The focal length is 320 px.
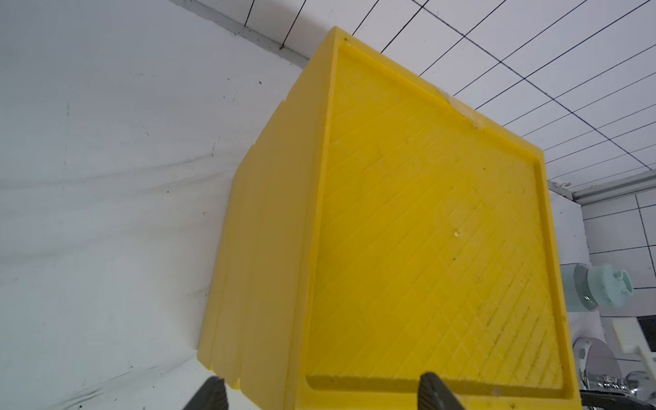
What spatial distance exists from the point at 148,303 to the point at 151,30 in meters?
0.28

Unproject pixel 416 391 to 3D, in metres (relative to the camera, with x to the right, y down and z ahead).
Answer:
(0.041, 0.081, 0.149)

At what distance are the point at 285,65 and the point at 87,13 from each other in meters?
0.23

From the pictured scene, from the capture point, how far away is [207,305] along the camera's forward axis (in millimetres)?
306

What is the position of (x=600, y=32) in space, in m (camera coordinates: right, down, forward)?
(0.354, -0.211, 0.430)

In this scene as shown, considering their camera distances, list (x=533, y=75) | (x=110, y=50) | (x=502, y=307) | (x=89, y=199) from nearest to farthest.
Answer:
(x=502, y=307) → (x=89, y=199) → (x=110, y=50) → (x=533, y=75)

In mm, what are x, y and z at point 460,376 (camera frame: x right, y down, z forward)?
(68, 83, 167)

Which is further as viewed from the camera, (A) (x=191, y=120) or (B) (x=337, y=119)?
(A) (x=191, y=120)

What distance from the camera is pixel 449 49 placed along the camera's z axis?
46.7cm

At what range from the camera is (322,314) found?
13.6 centimetres

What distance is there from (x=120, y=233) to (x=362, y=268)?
0.821ft

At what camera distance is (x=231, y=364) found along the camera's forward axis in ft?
0.63

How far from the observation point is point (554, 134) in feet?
2.06

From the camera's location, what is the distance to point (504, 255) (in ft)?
0.70

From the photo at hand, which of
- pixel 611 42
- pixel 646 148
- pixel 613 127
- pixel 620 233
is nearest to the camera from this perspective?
pixel 611 42

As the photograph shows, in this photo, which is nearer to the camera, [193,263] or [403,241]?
[403,241]

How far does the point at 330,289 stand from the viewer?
141 millimetres

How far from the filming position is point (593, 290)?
0.56m

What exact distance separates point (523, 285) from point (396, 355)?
0.391ft

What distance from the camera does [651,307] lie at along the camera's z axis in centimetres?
68.1

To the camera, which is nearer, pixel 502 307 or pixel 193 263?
pixel 502 307

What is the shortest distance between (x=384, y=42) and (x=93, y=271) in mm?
438

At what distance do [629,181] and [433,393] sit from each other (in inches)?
36.73
